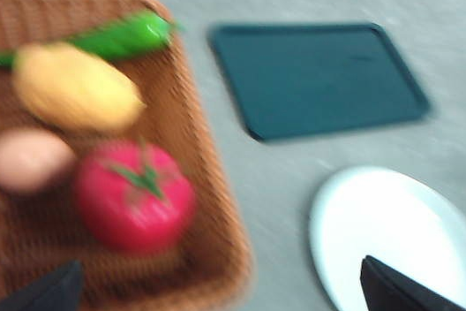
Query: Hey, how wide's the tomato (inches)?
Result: 3.2 inches
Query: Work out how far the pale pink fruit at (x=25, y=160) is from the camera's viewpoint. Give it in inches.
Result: 11.5 inches
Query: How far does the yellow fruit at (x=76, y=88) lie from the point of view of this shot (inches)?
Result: 12.2 inches
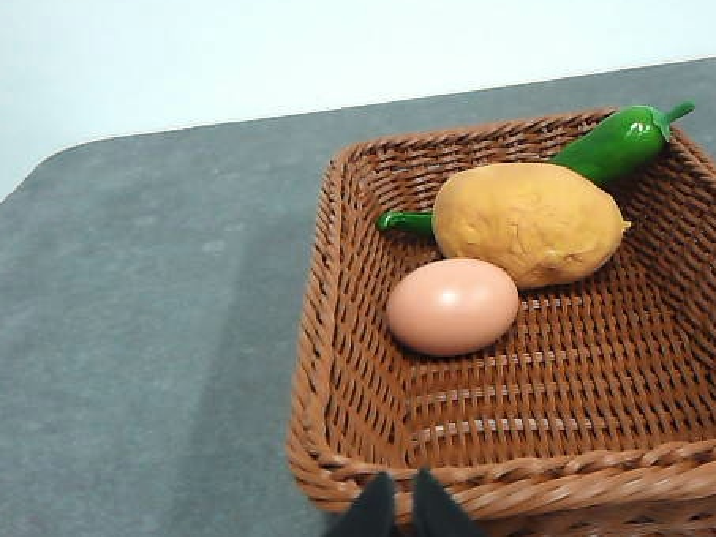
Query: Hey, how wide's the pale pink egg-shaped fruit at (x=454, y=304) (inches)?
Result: 2.3 inches
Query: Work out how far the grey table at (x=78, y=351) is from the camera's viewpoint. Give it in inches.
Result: 15.1 inches
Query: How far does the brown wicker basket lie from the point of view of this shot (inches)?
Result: 10.7 inches
